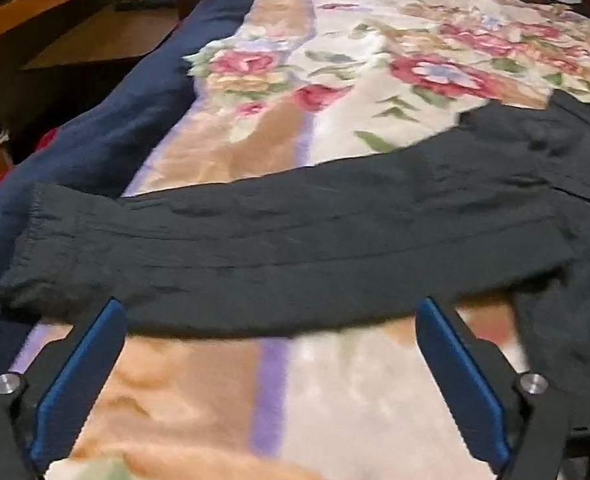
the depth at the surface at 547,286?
Looks like 231 millimetres.

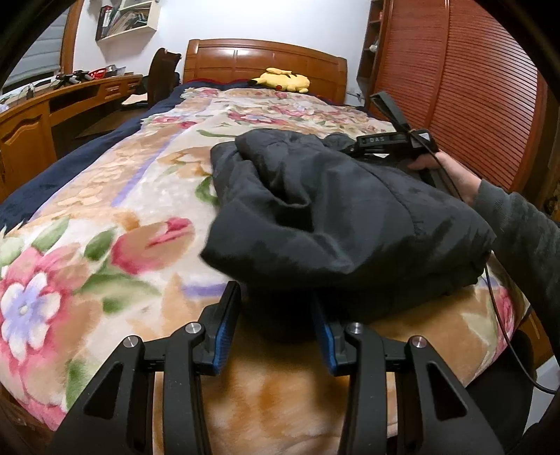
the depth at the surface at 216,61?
Looks like 1260 millimetres.

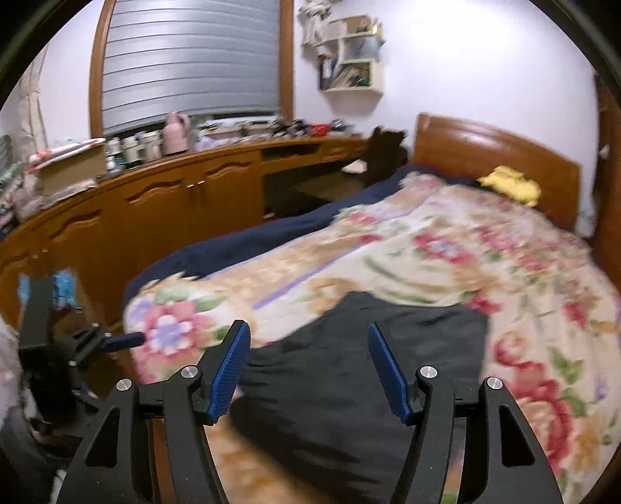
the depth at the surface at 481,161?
Looks like 1310 millimetres.

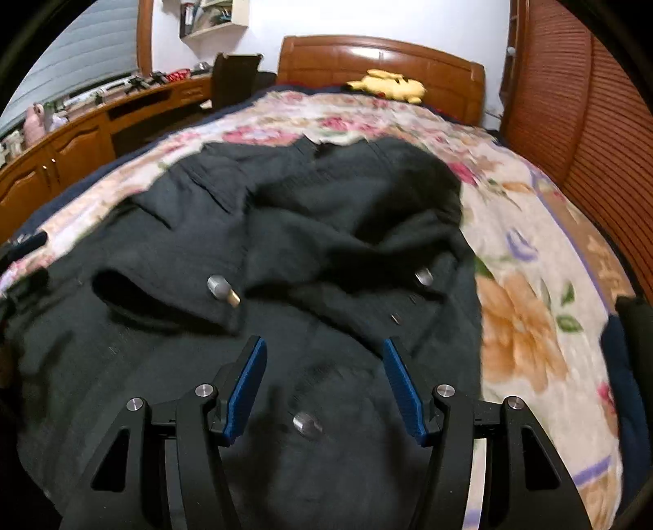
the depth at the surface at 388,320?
Looks like 171 millimetres.

